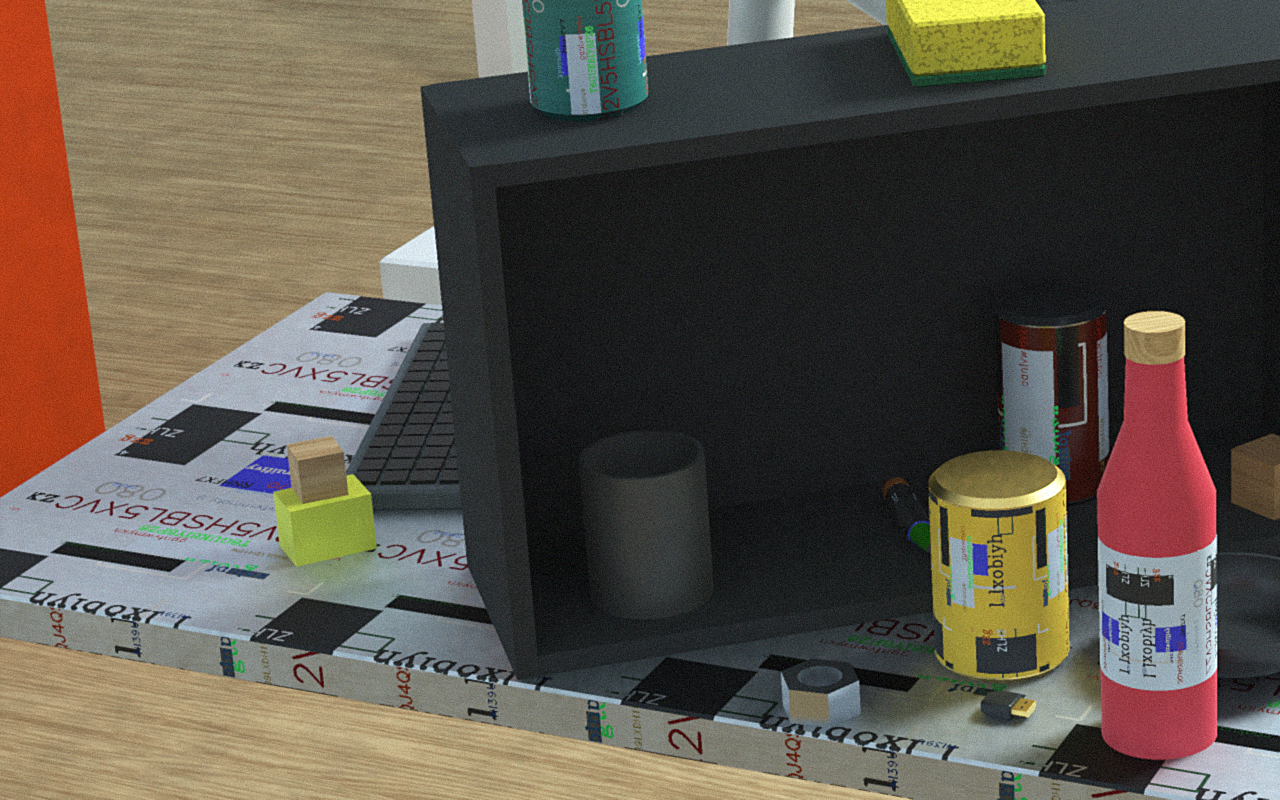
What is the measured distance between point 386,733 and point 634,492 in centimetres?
133.3

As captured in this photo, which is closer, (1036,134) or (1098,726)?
(1098,726)

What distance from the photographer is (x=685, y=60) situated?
1.882 metres

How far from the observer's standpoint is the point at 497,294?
1.749 metres

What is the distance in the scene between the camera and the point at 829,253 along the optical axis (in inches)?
77.20

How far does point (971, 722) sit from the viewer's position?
1748 millimetres

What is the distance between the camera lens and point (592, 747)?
3.064 metres

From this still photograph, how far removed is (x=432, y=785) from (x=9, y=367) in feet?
2.572

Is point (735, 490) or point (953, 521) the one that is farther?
point (735, 490)

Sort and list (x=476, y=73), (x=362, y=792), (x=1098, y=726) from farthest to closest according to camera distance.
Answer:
(x=476, y=73), (x=362, y=792), (x=1098, y=726)

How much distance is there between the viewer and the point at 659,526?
1844 mm

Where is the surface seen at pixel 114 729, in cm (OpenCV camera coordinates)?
(-50.8, 31.9, 316.7)

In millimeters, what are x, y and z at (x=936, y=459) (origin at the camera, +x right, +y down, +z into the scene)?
(183, 37, 2025)

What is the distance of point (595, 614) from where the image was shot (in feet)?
6.152

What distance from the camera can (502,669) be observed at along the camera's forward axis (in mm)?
1846

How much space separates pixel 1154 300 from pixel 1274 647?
346 millimetres

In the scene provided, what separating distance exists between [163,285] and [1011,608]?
107.94 inches
